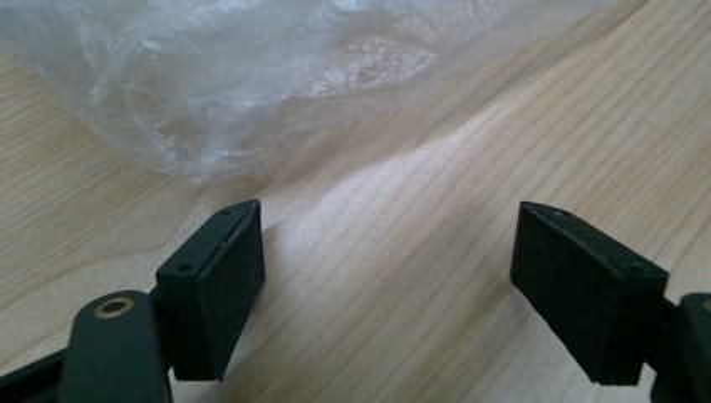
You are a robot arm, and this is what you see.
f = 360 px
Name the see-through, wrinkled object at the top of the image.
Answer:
A clear plastic bag
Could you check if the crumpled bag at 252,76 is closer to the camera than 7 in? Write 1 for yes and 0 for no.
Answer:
1
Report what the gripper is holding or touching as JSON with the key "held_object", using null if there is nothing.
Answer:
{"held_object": null}
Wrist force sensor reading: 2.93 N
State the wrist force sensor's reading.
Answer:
2.93 N
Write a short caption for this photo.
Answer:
Open gripper over a wooden surface
